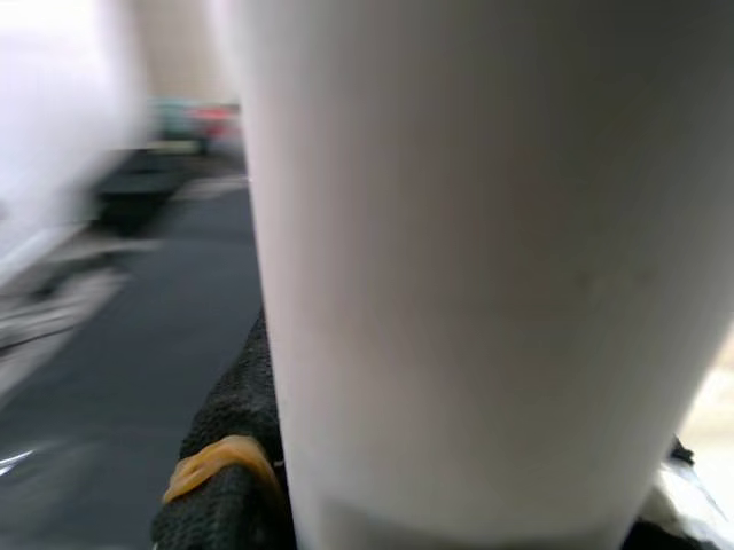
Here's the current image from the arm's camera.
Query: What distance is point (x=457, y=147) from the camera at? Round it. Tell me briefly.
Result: 2 inches from the camera.
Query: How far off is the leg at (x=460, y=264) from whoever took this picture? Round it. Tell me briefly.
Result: 2 inches or so.
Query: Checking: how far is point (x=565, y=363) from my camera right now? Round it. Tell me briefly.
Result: It's 2 inches away.
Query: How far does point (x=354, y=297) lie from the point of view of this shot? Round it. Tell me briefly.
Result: Roughly 2 inches.
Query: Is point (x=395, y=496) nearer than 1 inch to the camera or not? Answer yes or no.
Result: No.
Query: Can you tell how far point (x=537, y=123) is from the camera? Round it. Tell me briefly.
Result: 2 inches.
